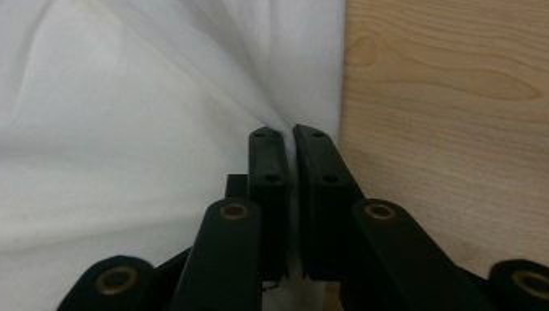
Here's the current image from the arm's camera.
<question>i need the depth for the spot at pixel (305, 259)
Measure in millimetres. Just the number.</question>
<answer>82</answer>
<question>Where along the depth axis is the spot at pixel (163, 87), counting from the camera (millimetres)? Just the number.</question>
<answer>121</answer>
<question>Which is nearer in depth, the spot at pixel (307, 52) or the spot at pixel (64, 43)?</question>
<answer>spot at pixel (307, 52)</answer>
<question>What distance is the spot at pixel (416, 74) from the camera at (millimetres)? Just the number.</question>
<answer>129</answer>
<question>What's the distance to the spot at pixel (237, 33) from the camera position (millimetres)? Just the number.</question>
<answer>133</answer>
<question>please estimate depth for the spot at pixel (424, 106)
Measure in millimetres. Just the number.</question>
<answer>124</answer>
